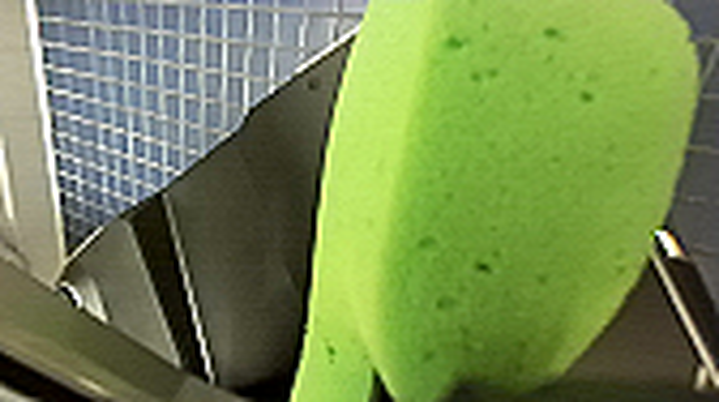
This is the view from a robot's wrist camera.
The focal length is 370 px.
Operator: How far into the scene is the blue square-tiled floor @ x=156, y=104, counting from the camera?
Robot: The camera is separated from the blue square-tiled floor @ x=156, y=104 by 73.8 cm.
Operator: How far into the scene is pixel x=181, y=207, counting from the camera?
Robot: The camera is separated from pixel x=181, y=207 by 43.3 cm.
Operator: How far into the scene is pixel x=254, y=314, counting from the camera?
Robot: The camera is separated from pixel x=254, y=314 by 36.6 cm.
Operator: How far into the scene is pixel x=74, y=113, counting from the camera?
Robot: The camera is separated from pixel x=74, y=113 by 85.9 cm.
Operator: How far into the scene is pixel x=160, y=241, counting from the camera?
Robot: The camera is separated from pixel x=160, y=241 by 43.1 cm.
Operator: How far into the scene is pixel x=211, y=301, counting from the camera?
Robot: The camera is separated from pixel x=211, y=301 by 40.3 cm.
